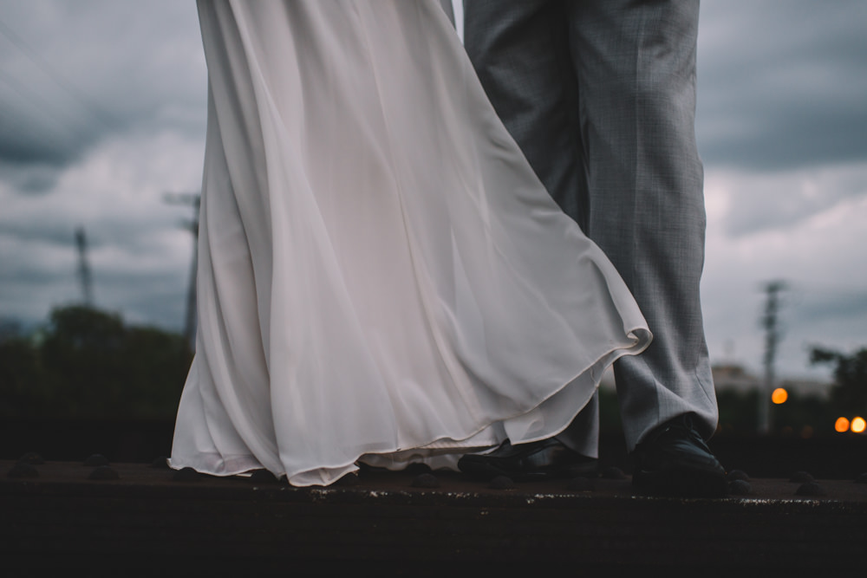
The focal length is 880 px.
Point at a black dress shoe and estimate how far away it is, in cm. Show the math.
Position in the image: (529, 462)
Edges: (458, 464), (596, 460)
Apparent size = √((596 − 458)² + (464 − 460)²) = 138 px
True size ≈ 28.0 cm
Distance from the camera = focal length × true size / apparent size = 880 × 28.0 / 138 = 178.6 cm
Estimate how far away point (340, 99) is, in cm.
178.1
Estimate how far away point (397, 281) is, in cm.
178.7
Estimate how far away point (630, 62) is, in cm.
178.3
